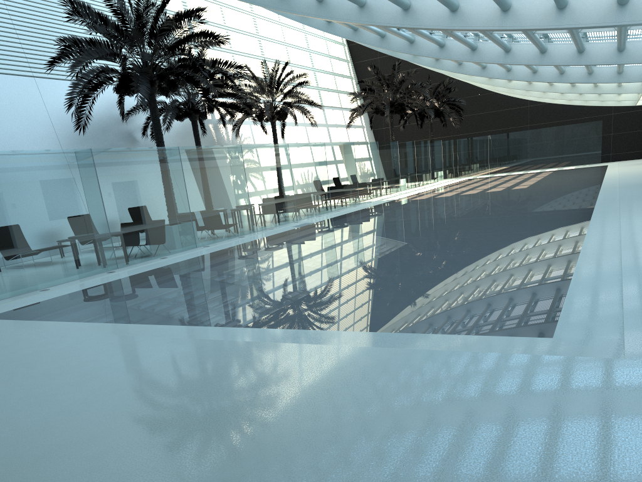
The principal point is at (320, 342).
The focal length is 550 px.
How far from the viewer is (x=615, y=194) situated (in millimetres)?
15999

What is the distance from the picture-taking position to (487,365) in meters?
4.34

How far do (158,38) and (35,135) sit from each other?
662 cm

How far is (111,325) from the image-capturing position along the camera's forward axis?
738cm

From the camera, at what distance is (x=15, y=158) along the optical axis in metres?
10.4

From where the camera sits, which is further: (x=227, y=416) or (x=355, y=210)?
(x=355, y=210)

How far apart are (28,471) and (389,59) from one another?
143 ft

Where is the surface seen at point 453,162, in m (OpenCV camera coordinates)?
(9.31, -12.62, 38.36)

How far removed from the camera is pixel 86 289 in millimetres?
10596

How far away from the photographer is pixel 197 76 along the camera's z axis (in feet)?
45.2

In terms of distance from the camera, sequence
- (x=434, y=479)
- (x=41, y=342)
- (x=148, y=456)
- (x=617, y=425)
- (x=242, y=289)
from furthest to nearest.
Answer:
1. (x=242, y=289)
2. (x=41, y=342)
3. (x=148, y=456)
4. (x=617, y=425)
5. (x=434, y=479)

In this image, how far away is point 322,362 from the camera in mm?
4860

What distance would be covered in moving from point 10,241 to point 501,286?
8.95 metres

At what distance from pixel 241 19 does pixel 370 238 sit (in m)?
23.0

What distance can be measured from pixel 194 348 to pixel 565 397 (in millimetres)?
3654

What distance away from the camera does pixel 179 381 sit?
15.8ft

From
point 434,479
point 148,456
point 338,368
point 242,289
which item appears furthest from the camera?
point 242,289

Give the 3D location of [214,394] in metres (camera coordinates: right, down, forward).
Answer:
(-0.86, 0.42, 4.42)

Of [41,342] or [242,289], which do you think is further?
[242,289]

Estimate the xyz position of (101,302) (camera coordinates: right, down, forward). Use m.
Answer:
(-3.67, -0.68, 9.14)

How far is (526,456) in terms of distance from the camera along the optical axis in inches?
118

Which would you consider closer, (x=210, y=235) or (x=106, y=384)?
(x=106, y=384)

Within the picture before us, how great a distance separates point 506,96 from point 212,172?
29987 mm
